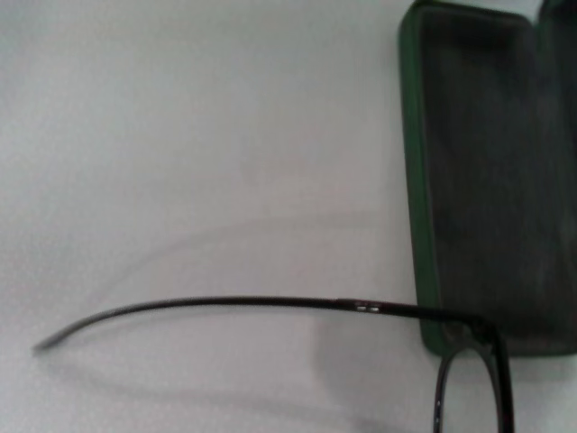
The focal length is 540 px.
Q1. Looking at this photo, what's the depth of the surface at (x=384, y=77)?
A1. 26.2 centimetres

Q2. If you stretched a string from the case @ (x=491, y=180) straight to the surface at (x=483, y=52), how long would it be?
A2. 6.6 centimetres

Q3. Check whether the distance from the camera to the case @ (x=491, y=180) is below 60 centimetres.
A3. yes

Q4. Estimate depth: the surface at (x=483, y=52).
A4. 26.7 centimetres

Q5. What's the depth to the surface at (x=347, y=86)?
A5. 25.7 centimetres

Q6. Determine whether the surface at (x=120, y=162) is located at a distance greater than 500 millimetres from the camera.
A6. no

